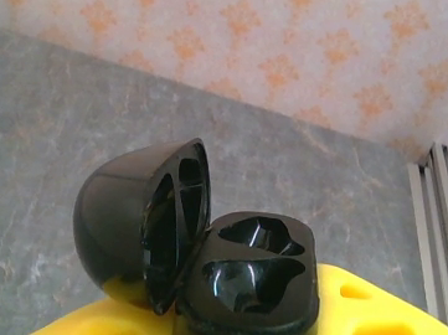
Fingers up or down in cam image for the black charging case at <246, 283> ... Up.
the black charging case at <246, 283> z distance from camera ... 8.2 cm.
